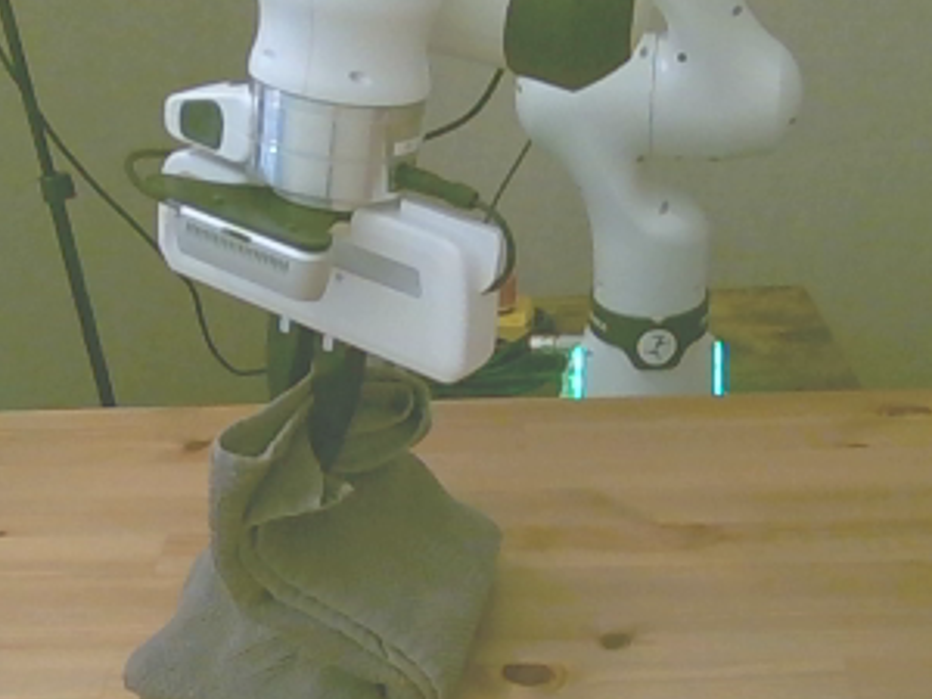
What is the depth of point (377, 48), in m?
0.554
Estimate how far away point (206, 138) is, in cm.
60.9
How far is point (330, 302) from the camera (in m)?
0.630
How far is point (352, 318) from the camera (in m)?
0.626
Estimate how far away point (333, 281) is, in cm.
62.3
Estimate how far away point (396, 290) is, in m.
0.605
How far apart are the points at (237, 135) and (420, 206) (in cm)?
9.5
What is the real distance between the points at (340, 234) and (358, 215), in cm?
1.8
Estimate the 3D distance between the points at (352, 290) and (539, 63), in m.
0.146
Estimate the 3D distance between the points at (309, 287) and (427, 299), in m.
0.073
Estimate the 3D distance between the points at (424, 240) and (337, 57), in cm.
9.1
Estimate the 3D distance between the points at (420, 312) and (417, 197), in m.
0.055
